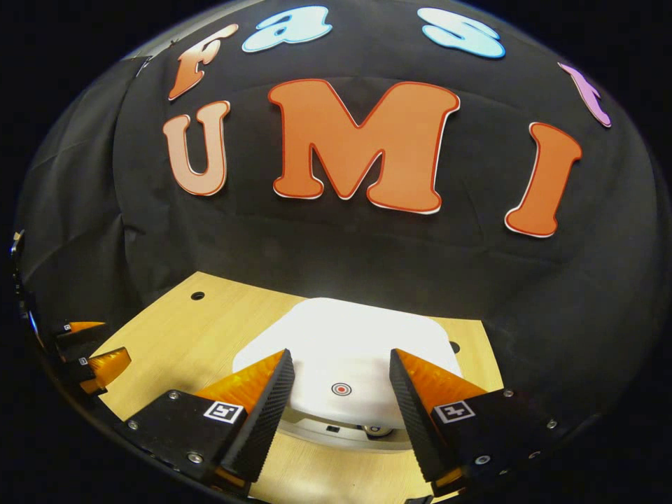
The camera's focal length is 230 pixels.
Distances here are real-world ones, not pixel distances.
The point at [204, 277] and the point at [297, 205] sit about 21.5 inches from each other.
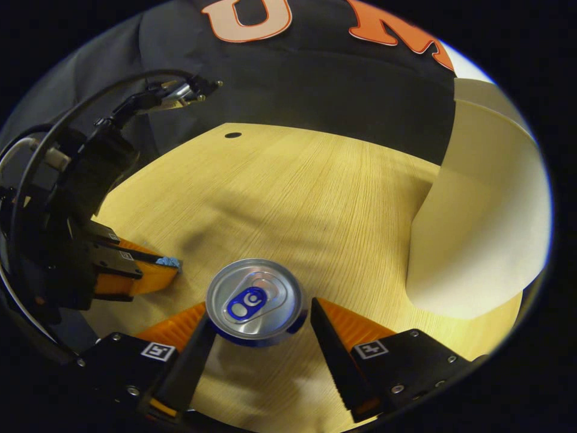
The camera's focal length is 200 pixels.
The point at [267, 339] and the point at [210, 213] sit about 10.1 inches from each other.
